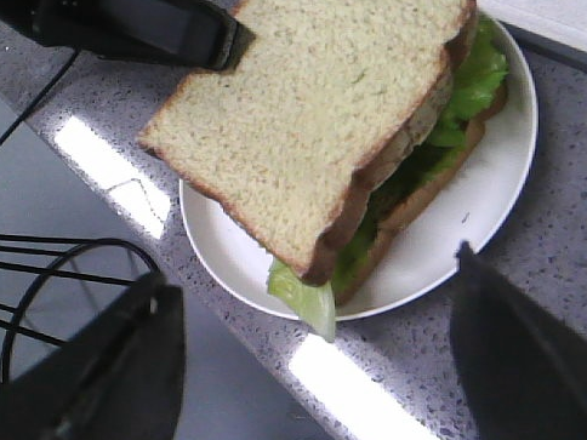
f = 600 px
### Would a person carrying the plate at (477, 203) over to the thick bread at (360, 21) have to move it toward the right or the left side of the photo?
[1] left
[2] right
[1] left

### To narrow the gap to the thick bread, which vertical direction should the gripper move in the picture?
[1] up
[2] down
[1] up

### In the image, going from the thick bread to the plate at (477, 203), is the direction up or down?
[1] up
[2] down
[2] down

